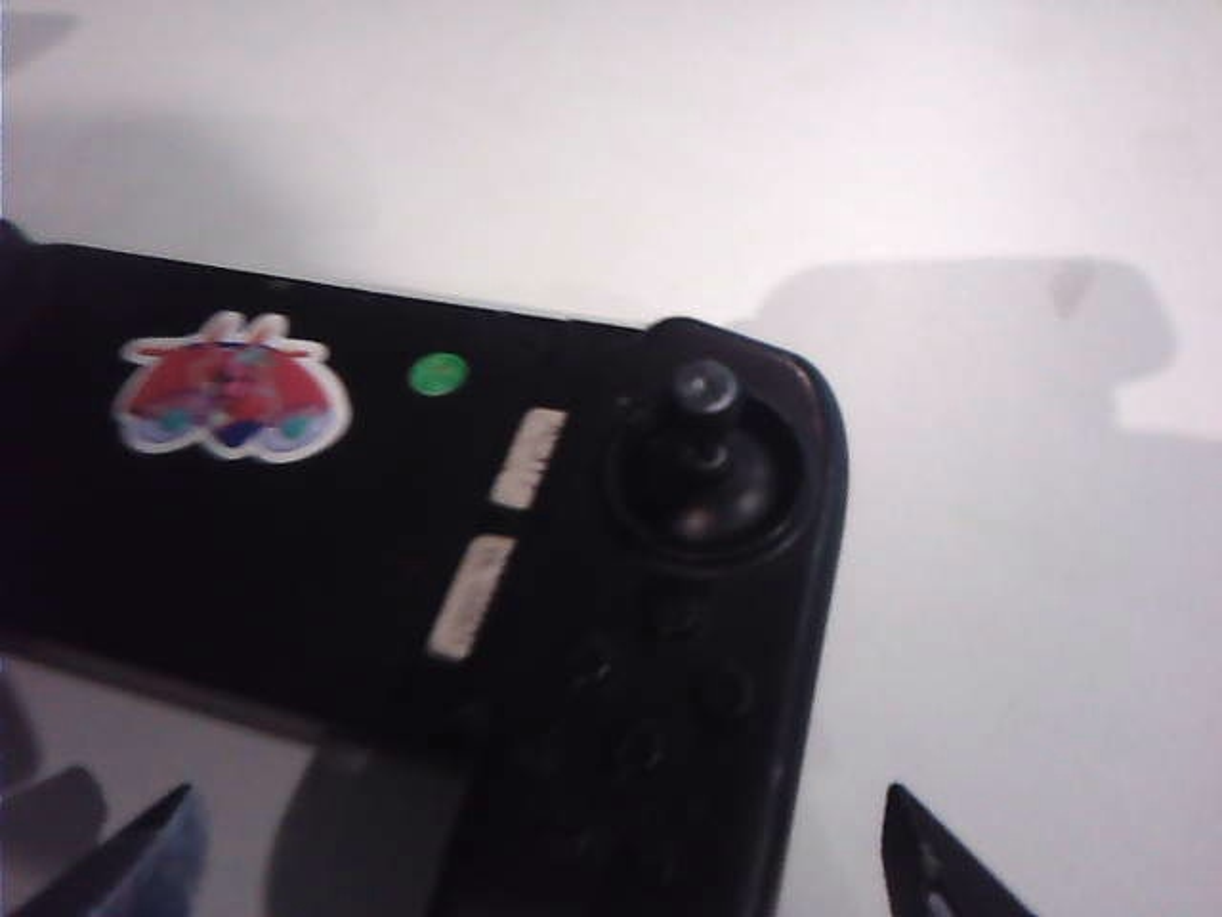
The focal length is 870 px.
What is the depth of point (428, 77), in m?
0.250
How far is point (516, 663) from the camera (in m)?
0.116
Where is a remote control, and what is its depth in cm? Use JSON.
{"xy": [527, 545], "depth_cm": 12.8}
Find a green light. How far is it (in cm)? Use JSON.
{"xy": [440, 373], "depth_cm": 15.2}
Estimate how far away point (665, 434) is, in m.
0.123
